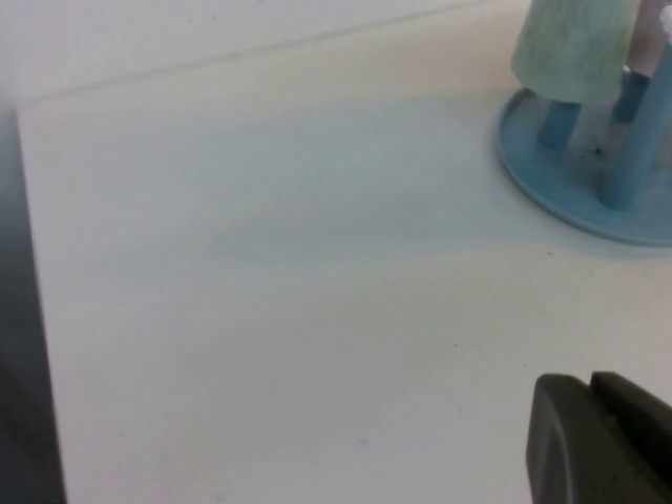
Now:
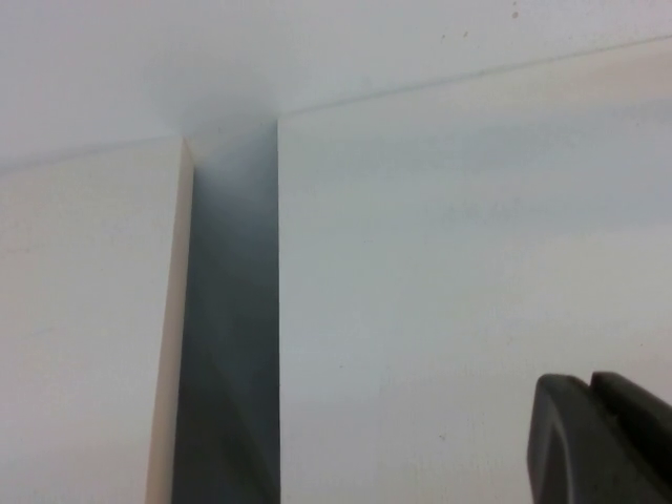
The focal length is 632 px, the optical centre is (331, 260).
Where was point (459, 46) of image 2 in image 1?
[205, 36]
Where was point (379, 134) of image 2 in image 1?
[129, 141]
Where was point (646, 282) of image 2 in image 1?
[368, 314]
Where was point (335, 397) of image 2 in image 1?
[101, 470]
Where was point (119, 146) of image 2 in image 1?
out of view
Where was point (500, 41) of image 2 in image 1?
[245, 31]
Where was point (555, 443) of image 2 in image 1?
on the gripper
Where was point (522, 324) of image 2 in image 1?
[269, 368]
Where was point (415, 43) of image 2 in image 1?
[158, 33]
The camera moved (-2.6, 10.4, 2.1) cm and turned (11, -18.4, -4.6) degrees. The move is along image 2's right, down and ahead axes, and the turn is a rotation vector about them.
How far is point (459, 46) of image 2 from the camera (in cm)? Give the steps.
In image 1: (205, 36)
Lens distortion: small
Corrected for the turn = (205, 36) rotated by (-11, 18.4, 4.6) degrees = (424, 167)
Disparity in y = 167 - 46 = 121 px
Pixels from centre = 167 - 260 = -93 px
Depth = (focal length × move down - pixels from centre × move ahead) / disparity = (632 × 10.4 - (-93) × 2.1) / 121 = (6572.8 - (-195.3)) / 121 = 6768.1 / 121 = 55.9 cm
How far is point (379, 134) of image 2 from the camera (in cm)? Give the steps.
In image 1: (129, 141)
Lens distortion: small
Corrected for the turn = (129, 141) rotated by (-11, 18.4, 4.6) degrees = (345, 260)
Disparity in y = 260 - 134 = 126 px
Pixels from centre = 260 - 260 = 0 px
Depth = (focal length × move down - pixels from centre × move ahead) / disparity = (632 × 10.4 - 0 × 2.1) / 126 = (6572.8 - 0) / 126 = 6572.8 / 126 = 52.2 cm
